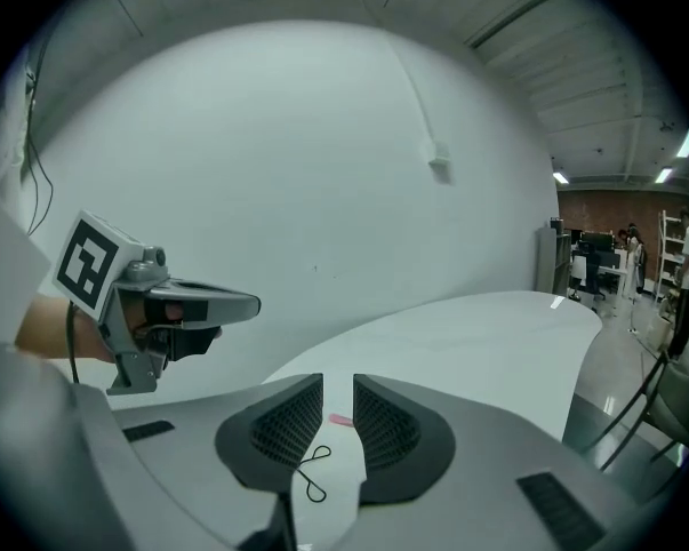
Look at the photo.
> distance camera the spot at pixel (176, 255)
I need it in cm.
39.7 centimetres
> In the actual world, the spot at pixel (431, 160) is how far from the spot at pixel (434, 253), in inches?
13.8 inches
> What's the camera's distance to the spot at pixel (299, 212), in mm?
490 millimetres
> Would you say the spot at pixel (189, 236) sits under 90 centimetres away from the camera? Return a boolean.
true
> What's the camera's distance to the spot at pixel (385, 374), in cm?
33.2 centimetres
